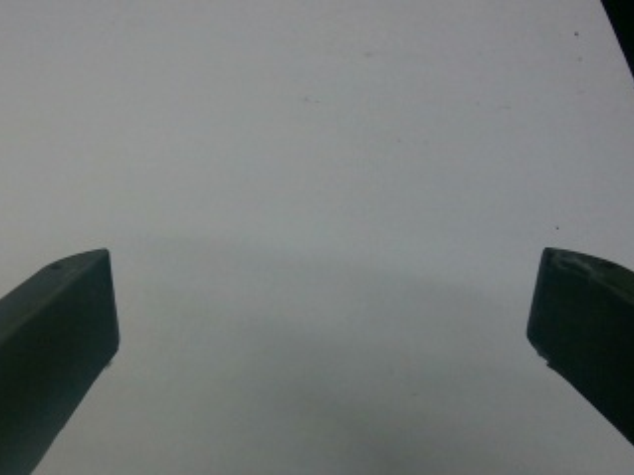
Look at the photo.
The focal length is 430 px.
Input: What's the distance to the spot at pixel (284, 151) from the camera position? Roughly is fine.
Output: 21 cm
Input: Say the depth of the spot at pixel (94, 88). Roughly is fine.
Output: 23 cm
Input: What's the depth of the spot at pixel (494, 139) in this frame? Roughly is fine.
Output: 22 cm
Input: What depth would a depth sensor at the camera report for the spot at pixel (135, 331)? Roughly is fine.
Output: 15 cm
Input: Distance from camera: which is greater, the spot at pixel (621, 240) or the spot at pixel (207, 422)?
Output: the spot at pixel (621, 240)
Input: Say the depth of the spot at pixel (403, 256). Roughly is fine.
Output: 18 cm
Input: Report the point-to-point distance between the spot at pixel (94, 88) and the spot at pixel (284, 151). Roughly is fine.
Output: 12 cm
